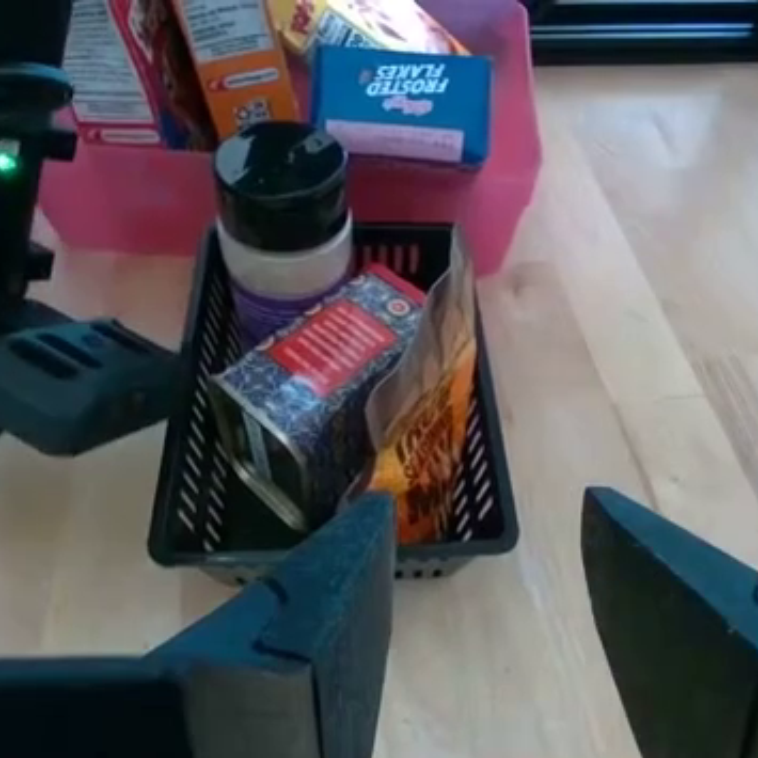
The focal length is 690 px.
Query: What's the camera's distance to the small red-labelled box at (336, 368)?
Result: 0.232 meters
Query: What's the camera's distance to the dark-capped jar at (282, 210)?
Result: 0.221 meters
Query: Vertically, in the tool's frame, how far is it from the tool tip's line to the dark-capped jar at (282, 210)?
Result: up: 0.034 meters
Query: Lateral offset, tool tip to the small red-labelled box at (336, 368)?
Result: left: 0.039 meters
Query: left or right to line up w/ the dark-capped jar at (282, 210)?
Result: left
